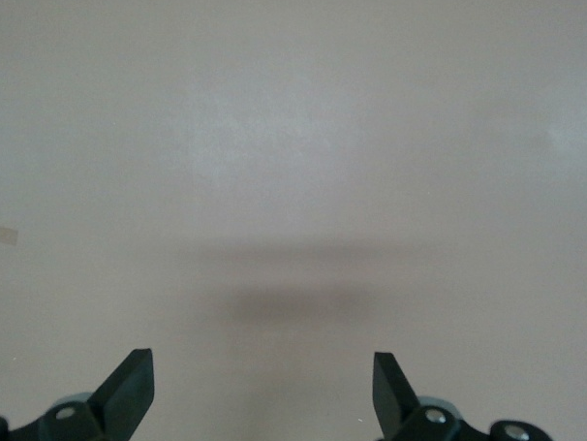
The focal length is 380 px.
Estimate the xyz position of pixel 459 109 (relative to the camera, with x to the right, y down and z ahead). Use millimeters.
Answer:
(251, -168, 566)

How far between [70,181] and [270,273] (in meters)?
0.328

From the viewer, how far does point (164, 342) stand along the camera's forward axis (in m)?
0.582

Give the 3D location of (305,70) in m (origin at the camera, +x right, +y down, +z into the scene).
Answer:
(0.018, -0.220, 0.550)

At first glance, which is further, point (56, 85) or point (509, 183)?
point (509, 183)

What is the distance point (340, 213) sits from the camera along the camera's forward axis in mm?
575

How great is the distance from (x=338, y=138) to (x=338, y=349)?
1.088 ft

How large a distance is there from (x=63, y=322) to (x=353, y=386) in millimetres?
467

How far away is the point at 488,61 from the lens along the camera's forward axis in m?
0.561

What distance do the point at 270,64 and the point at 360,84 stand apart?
0.136 meters

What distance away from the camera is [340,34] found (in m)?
0.547

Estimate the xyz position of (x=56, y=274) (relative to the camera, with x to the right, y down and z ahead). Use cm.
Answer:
(-36.0, 8.3, 56.3)

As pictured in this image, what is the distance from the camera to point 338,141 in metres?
0.563

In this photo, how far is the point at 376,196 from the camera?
57.4cm

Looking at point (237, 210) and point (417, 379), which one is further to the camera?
point (417, 379)

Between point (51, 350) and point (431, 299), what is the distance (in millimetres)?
601

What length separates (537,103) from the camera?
571 millimetres

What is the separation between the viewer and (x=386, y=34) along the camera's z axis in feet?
1.805

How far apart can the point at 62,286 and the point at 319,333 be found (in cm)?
40.3

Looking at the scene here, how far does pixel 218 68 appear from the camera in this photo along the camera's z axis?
1.785 ft

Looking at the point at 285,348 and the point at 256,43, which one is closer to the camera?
the point at 256,43
